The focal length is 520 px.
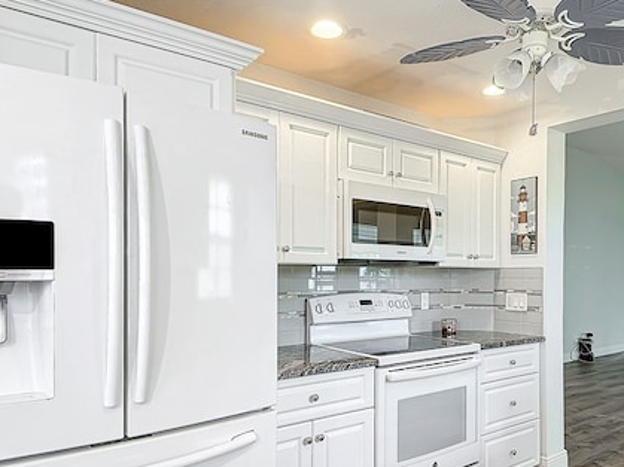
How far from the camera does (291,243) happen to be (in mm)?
2687

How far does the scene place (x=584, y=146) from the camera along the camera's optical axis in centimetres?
658

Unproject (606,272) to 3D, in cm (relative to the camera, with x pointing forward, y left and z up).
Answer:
(761, -465, -62)

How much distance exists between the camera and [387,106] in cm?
369

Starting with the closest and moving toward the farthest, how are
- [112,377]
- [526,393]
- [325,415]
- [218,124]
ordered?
[112,377], [218,124], [325,415], [526,393]

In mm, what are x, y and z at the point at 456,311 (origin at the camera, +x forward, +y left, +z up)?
(3694, -1073, -580)

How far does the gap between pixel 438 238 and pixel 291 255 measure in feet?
3.48

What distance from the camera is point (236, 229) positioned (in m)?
1.70

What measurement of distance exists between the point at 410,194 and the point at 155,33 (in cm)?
168

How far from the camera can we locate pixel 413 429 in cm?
253

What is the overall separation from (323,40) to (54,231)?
1832 mm

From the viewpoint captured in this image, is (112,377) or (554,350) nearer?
(112,377)

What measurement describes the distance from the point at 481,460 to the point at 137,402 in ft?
7.20

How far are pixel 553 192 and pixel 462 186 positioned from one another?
63 cm

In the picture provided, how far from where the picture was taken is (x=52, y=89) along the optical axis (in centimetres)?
143

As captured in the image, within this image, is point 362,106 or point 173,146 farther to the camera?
point 362,106

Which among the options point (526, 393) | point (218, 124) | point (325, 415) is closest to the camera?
point (218, 124)

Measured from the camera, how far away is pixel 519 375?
3115mm

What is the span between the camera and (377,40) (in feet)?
8.93

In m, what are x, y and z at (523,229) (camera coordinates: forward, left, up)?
(3.50, -1.49, 0.03)

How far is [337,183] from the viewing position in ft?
9.48

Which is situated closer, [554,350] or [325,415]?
[325,415]

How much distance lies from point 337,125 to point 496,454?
216 centimetres
